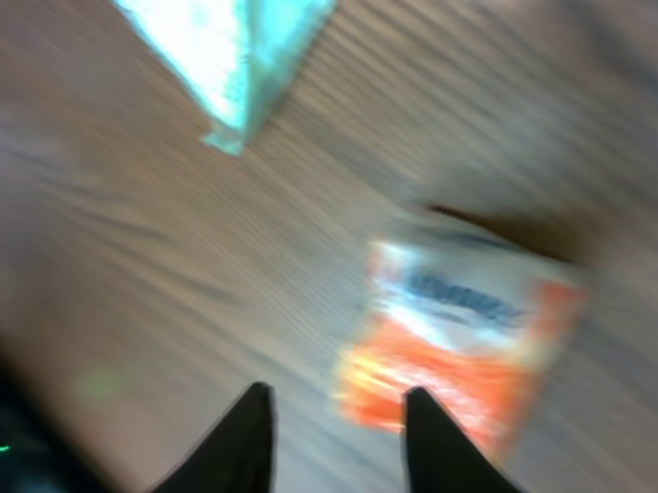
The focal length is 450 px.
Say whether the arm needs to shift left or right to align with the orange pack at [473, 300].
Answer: right
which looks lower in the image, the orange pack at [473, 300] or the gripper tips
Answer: the gripper tips
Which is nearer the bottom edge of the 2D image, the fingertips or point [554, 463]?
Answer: point [554, 463]
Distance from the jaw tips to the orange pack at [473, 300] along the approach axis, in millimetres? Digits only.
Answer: 29
